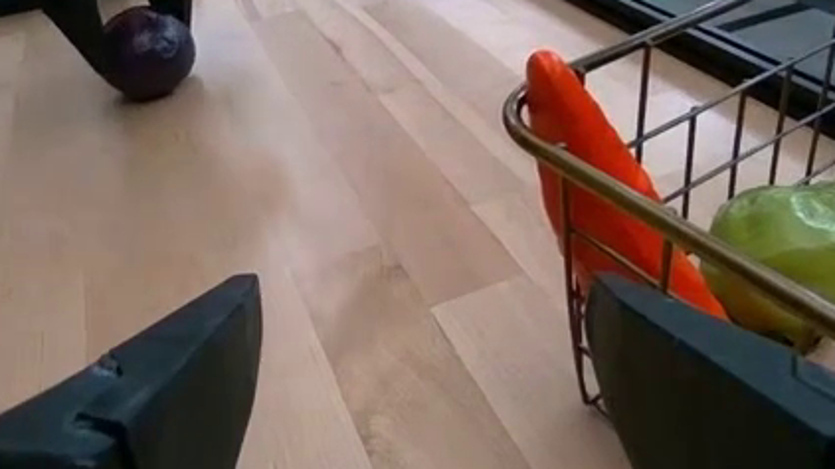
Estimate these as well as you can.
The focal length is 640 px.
Measured from the fingertips, the orange carrot at <574, 121> is 70 mm away.
